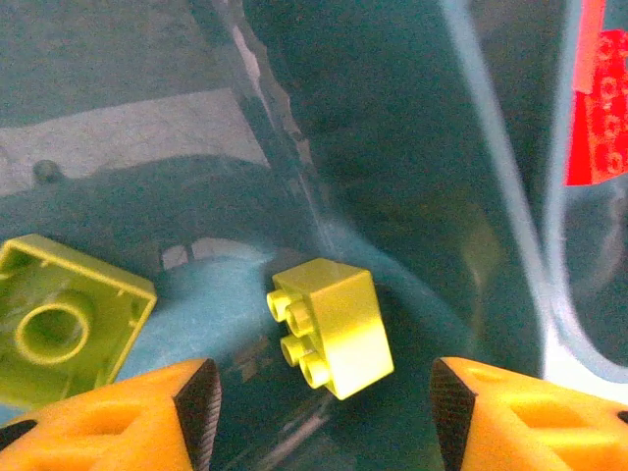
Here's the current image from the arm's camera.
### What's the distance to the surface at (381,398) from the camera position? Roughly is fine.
128 millimetres

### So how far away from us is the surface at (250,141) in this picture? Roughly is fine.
120 millimetres

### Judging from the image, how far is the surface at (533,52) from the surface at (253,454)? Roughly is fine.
145 millimetres

